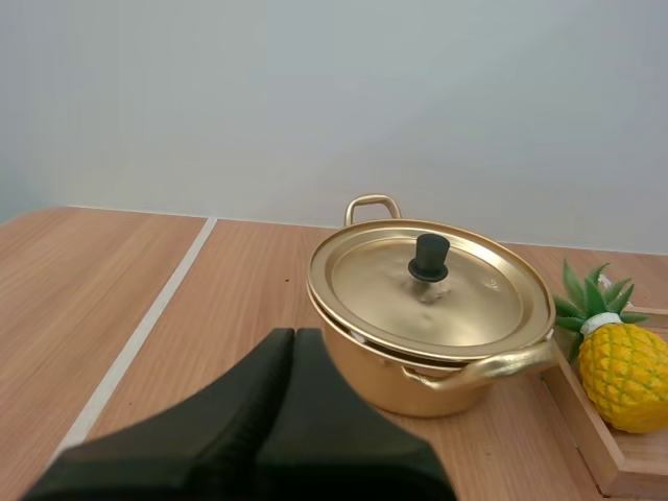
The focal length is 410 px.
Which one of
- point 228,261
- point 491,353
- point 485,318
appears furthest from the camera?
point 228,261

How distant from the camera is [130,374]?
282mm

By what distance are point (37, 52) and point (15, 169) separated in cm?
14.3

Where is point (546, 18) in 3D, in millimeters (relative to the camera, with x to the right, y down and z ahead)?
(190, -215, 373)

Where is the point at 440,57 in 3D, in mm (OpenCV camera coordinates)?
(97, -187, 394)

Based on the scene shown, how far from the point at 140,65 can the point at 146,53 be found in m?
0.014

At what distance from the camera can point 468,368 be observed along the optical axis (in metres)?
0.205

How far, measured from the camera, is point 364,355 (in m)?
0.239

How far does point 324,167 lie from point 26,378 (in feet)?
1.056

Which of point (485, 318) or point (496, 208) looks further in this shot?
point (496, 208)

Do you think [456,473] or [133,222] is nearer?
[456,473]

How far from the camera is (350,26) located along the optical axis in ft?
1.251

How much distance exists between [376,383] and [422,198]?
0.271m

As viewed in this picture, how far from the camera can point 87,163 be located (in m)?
0.459

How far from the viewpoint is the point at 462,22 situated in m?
0.377

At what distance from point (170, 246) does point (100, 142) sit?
0.145 meters

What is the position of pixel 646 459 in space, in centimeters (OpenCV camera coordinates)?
(18.8, 13.0, 24.8)

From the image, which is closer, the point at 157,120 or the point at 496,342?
the point at 496,342

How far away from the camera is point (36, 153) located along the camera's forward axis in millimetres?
454

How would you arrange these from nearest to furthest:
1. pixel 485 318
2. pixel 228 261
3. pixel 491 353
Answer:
pixel 491 353
pixel 485 318
pixel 228 261

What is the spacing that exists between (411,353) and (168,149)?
0.367 meters

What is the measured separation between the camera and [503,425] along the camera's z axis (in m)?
0.271

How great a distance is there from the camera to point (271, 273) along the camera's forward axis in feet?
1.317
